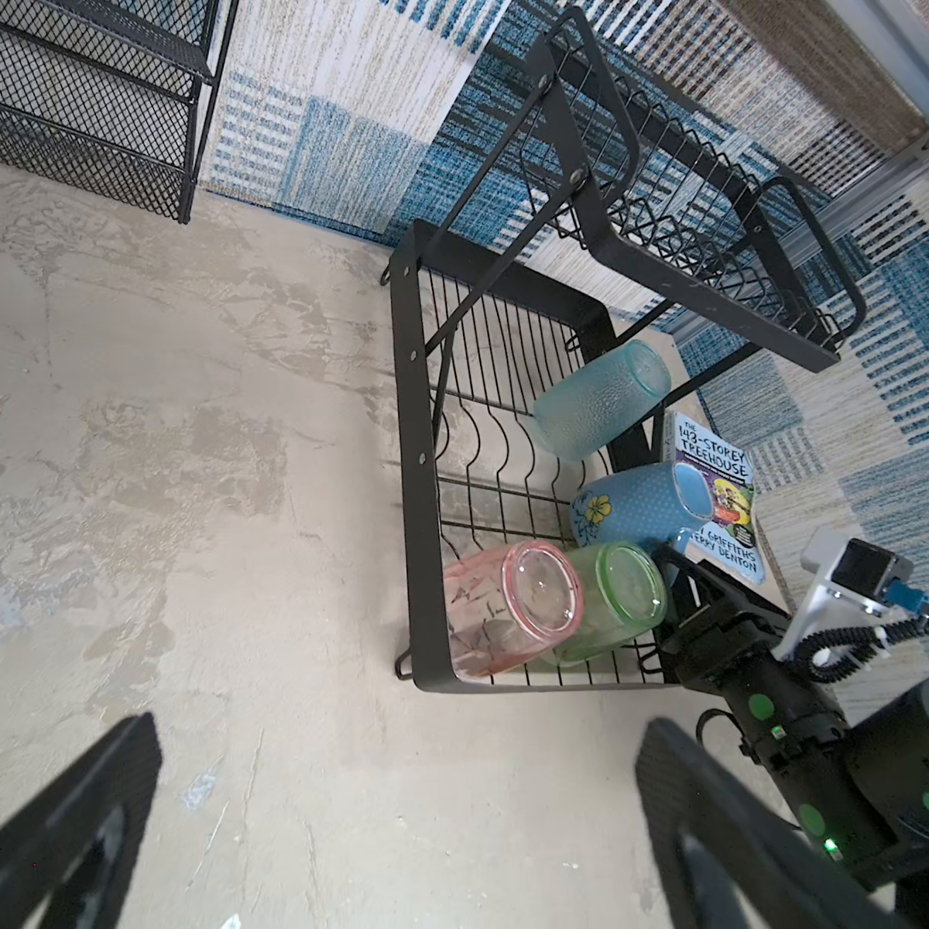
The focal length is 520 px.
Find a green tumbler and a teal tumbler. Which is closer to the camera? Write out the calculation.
Green tumbler: pixel (625, 601), depth ≈ 36.9 cm
Teal tumbler: pixel (609, 395), depth ≈ 48.5 cm
Comparison: 36.9 < 48.5
Answer: green tumbler
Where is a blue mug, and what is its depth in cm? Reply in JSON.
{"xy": [651, 505], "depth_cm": 45.1}
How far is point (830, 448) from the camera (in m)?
0.71
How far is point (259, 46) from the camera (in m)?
0.43
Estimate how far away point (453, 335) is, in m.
0.42
